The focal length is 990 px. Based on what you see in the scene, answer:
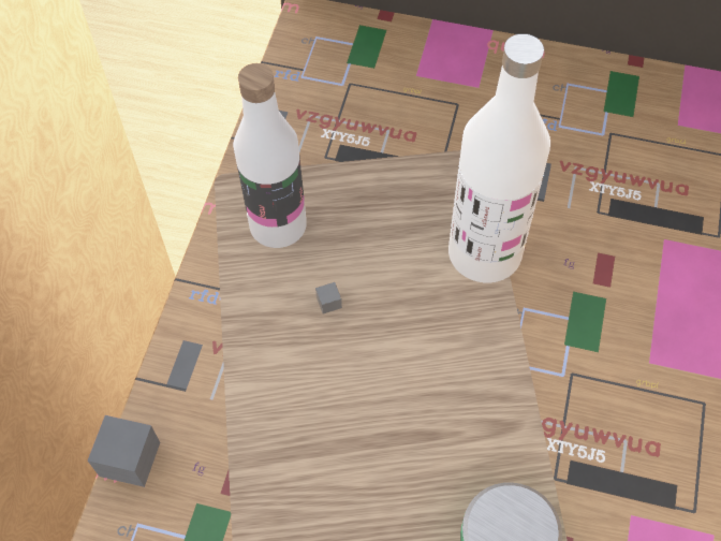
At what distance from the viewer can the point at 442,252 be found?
102.3cm

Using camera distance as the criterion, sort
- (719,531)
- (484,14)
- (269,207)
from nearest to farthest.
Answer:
(719,531), (269,207), (484,14)

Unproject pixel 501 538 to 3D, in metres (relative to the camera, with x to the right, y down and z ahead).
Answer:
(0.120, 0.227, 0.842)

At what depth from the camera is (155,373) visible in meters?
0.961

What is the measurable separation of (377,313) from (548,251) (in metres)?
0.191

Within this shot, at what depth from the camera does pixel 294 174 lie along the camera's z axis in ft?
3.079

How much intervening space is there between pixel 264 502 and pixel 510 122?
399 millimetres

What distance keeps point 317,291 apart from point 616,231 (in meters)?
0.320

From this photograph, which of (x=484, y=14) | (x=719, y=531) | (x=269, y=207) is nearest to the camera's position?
(x=719, y=531)

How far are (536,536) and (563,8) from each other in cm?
59.4

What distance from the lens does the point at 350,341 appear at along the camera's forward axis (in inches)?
38.35

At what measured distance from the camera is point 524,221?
3.024ft

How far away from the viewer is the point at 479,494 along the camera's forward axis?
86.4 cm

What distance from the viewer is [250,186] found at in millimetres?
939

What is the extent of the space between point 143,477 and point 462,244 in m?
0.369

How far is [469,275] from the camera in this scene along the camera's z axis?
1.002 metres

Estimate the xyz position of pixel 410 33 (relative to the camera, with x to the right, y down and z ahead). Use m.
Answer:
(0.059, -0.279, 1.174)

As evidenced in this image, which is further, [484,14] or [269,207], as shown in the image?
[484,14]

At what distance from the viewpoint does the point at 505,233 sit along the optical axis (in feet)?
3.034

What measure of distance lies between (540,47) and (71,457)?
3.900 ft

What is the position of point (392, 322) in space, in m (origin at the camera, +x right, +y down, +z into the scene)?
(0.031, 0.051, 0.984)

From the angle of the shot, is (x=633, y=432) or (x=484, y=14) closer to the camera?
(x=633, y=432)
